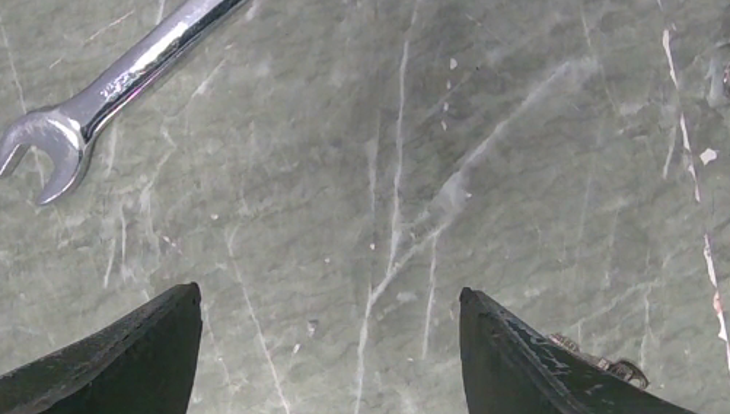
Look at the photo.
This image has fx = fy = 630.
What depth does the camera see the spot at (602, 258) at in cm? Its depth is about 30.1 centimeters.
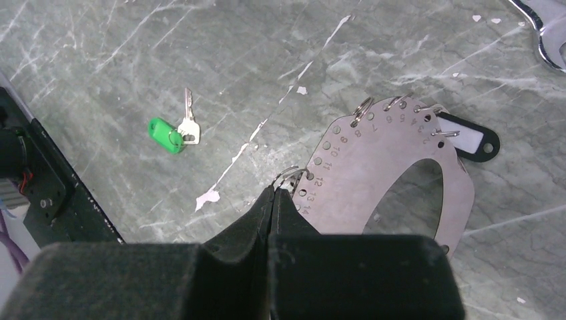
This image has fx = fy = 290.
What depth does the camera see the spot at (224, 107) at in cm? Its depth is about 25.6 centimeters.
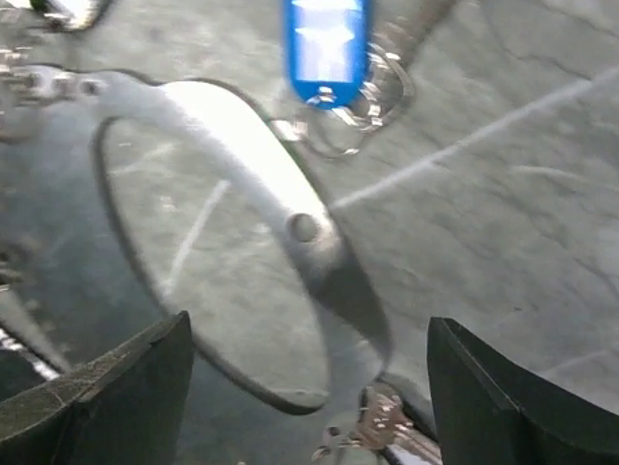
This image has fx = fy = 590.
What depth does the camera see the spot at (160, 107) at in cm? Its depth is about 17.7 centimeters.
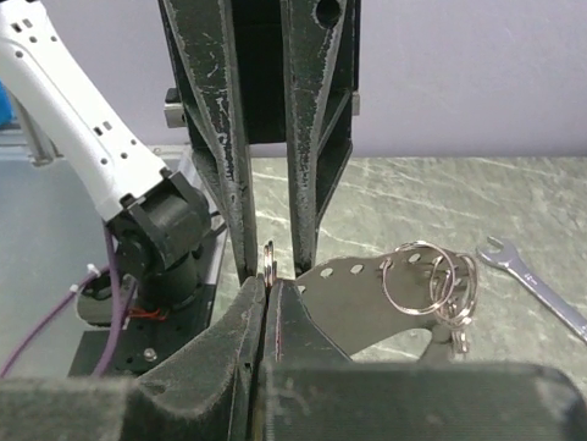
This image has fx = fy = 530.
What depth does the camera see the spot at (400, 346) at in cm? Its depth is about 51.0 centimeters.
